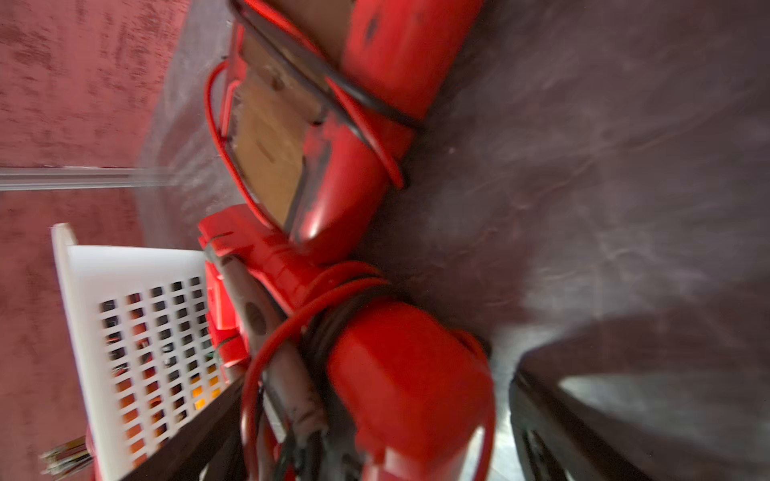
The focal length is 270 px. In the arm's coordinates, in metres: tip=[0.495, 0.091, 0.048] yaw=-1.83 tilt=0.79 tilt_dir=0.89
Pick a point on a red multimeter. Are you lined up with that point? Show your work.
Red multimeter: at (400, 346)
Going straight down, the gripper lands at: (382, 389)
Error right in the picture ≈ 0.013 m
Error up in the picture ≈ 0.023 m
Picture right, in the arm's axes = (cos(yaw), sin(yaw)) = (cos(-1.83), sin(-1.83)) = (-0.256, -0.967)
Picture up, in the arm's axes = (-sin(yaw), cos(yaw)) = (0.967, -0.256)
Move = error right · picture right + error up · picture up = 0.013 · (-0.256, -0.967) + 0.023 · (0.967, -0.256) = (0.019, -0.018) m
Target = tip + move = (0.495, 0.091) + (0.019, -0.018) = (0.514, 0.073) m
Length of the move = √(0.019² + (-0.018)²) = 0.026 m
Lined up (within 0.02 m)? 0.026 ≥ 0.02, so no
